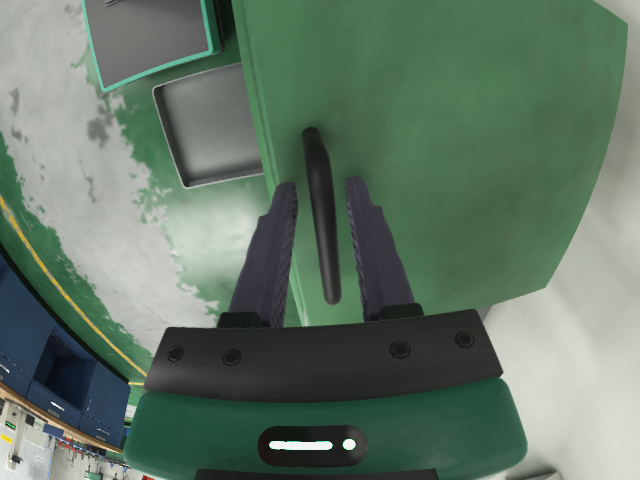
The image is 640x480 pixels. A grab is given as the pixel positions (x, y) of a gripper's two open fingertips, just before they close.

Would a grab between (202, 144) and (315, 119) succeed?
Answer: No

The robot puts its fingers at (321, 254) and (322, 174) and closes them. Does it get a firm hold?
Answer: No

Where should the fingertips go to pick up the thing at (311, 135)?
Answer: [[293, 218], [349, 210]]

